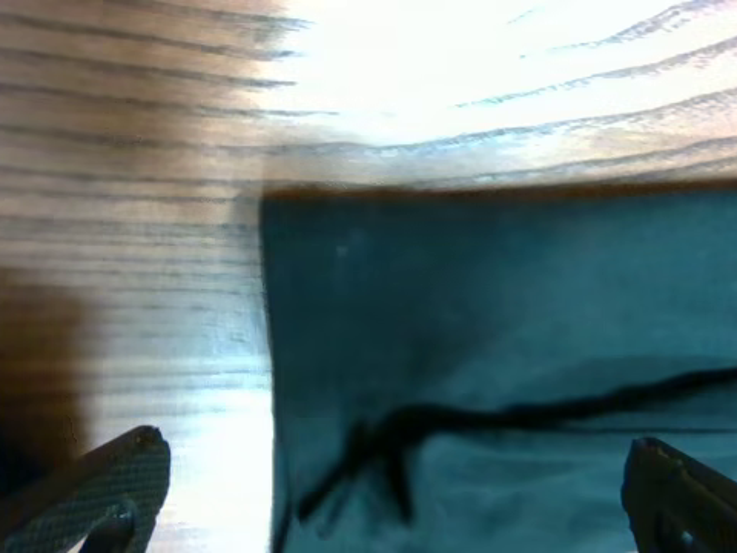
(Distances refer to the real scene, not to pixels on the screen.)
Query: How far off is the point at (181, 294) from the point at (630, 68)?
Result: 13.0 cm
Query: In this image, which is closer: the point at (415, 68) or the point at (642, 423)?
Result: The point at (415, 68)
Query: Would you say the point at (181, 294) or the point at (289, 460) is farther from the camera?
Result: The point at (289, 460)
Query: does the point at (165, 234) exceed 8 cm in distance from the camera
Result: Yes
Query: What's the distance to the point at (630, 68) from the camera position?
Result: 12.4 cm
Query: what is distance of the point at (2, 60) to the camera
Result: 10.3 cm
